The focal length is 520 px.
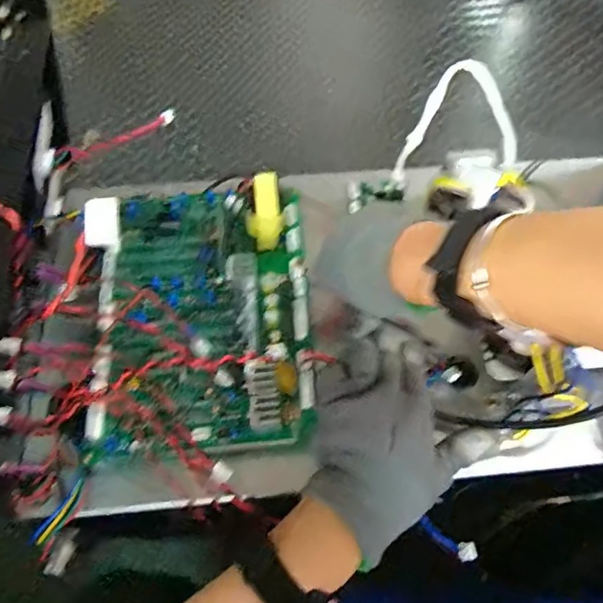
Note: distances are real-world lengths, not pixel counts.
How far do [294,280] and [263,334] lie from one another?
0.063 meters

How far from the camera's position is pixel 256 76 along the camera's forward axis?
117.2 centimetres

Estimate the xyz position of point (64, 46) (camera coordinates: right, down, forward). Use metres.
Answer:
(-0.596, -0.641, 1.334)

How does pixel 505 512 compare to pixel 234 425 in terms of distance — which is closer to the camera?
pixel 234 425

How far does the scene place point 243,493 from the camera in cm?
39.1

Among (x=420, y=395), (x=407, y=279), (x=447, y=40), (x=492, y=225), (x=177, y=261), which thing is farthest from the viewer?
(x=447, y=40)

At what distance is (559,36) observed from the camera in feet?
4.310

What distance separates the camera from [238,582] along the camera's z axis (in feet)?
0.999

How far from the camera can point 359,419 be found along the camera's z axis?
0.347 metres

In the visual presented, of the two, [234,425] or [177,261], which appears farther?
[177,261]

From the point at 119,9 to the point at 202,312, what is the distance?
1222mm

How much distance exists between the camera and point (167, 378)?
0.407m

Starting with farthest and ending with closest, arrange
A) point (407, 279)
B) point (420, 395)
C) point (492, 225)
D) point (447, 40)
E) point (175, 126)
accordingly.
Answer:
1. point (447, 40)
2. point (175, 126)
3. point (420, 395)
4. point (407, 279)
5. point (492, 225)

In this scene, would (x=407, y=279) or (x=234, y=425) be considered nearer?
(x=407, y=279)

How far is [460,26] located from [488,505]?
48.11 inches

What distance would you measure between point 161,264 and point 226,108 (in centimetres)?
80.2

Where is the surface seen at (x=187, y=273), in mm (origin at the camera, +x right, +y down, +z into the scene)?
(-98, -24, 454)

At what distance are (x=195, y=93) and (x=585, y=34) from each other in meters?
1.009

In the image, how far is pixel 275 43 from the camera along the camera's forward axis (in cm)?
129.9

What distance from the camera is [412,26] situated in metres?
1.338

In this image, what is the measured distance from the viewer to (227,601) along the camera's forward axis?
0.298m

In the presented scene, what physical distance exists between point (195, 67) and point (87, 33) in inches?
13.39

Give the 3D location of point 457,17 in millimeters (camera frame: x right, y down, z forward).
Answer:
(399, -729, 1310)
